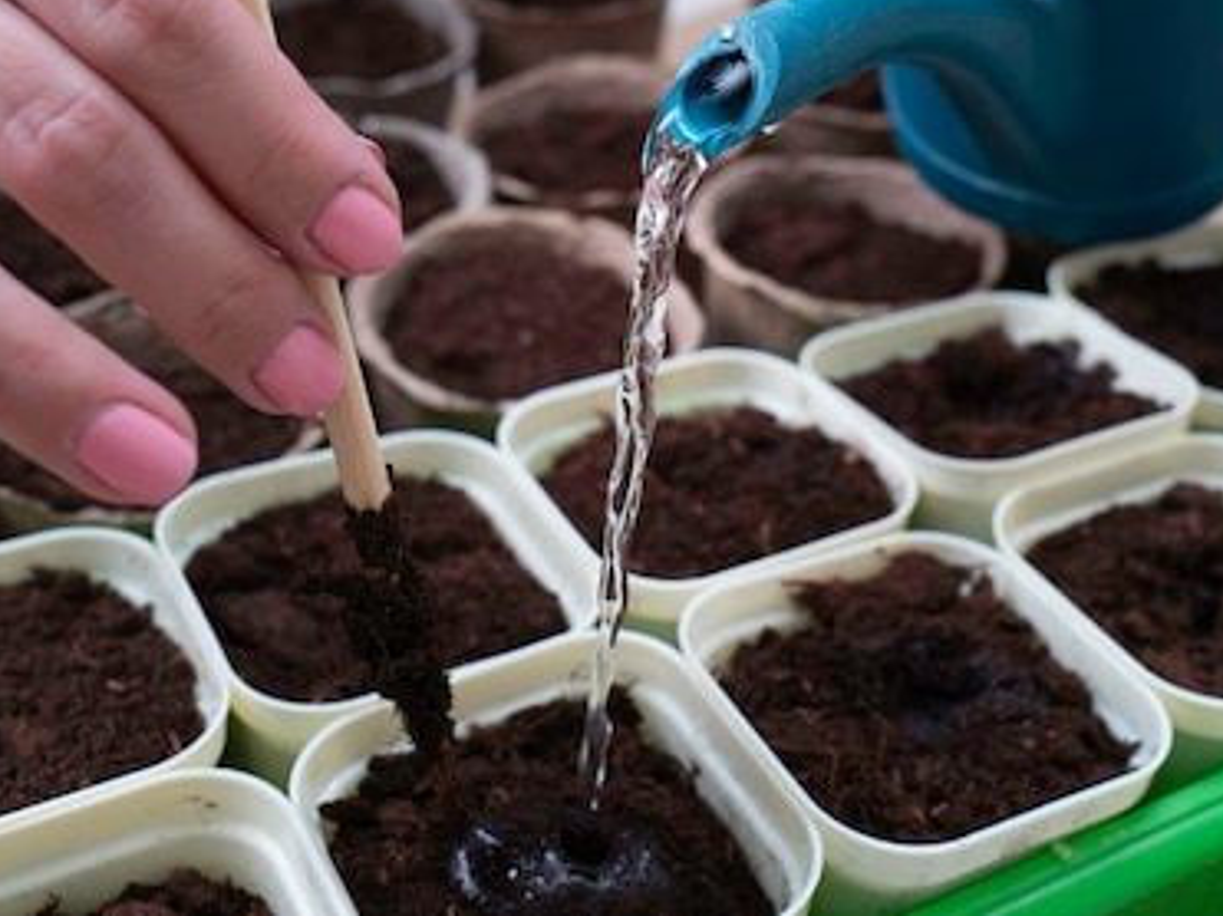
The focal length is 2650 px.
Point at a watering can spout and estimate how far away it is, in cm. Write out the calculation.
Position in the image: (858, 44)
Edges: (674, 84), (1040, 28)
Span in the image = √((1040 - 674)² + (84 - 28)²) = 370 px
Physical span ≈ 6.1 cm
Depth = focal length · physical span / span in the image = 2650 · 6.1 / 370 = 43.7 cm
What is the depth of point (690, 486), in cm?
50.1
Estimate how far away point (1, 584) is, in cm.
46.2
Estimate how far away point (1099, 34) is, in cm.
50.1
